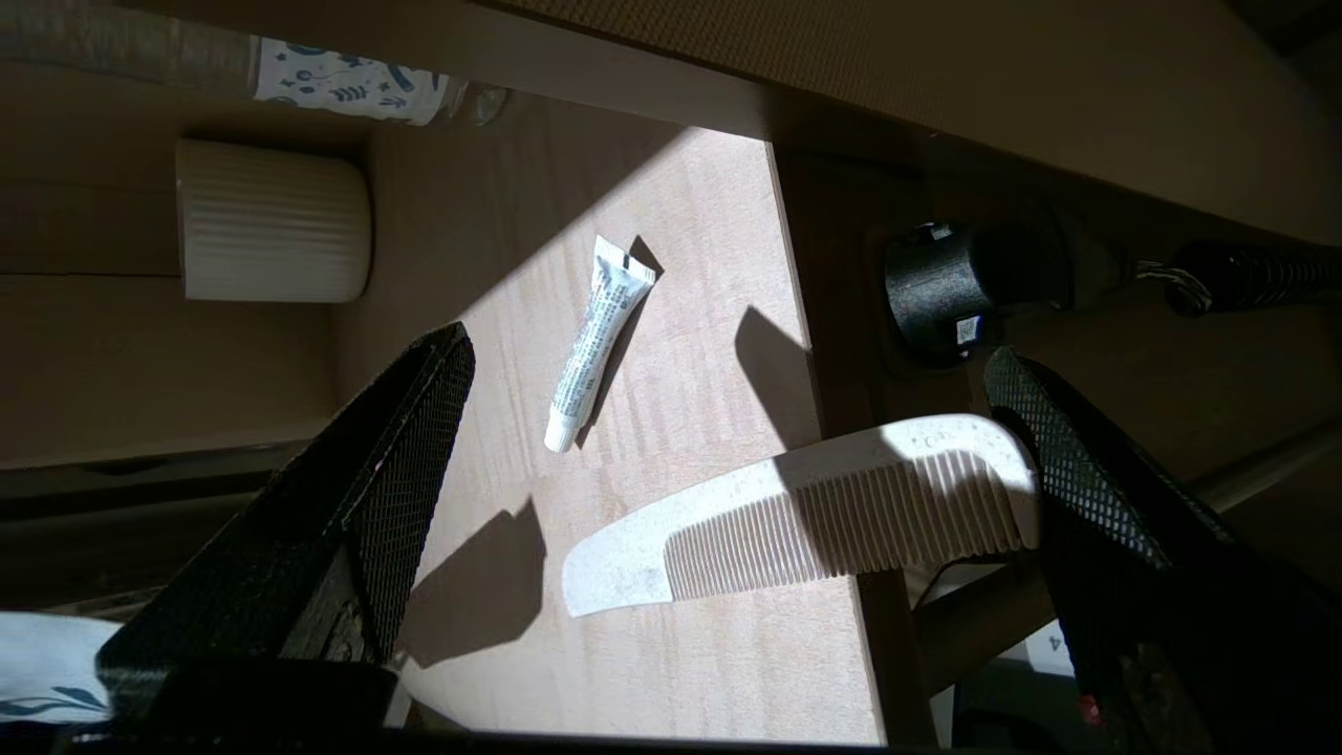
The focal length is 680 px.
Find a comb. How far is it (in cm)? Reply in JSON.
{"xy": [808, 515], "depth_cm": 13.9}
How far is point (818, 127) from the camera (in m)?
0.146
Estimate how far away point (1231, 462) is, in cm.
34.3
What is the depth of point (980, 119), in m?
0.173
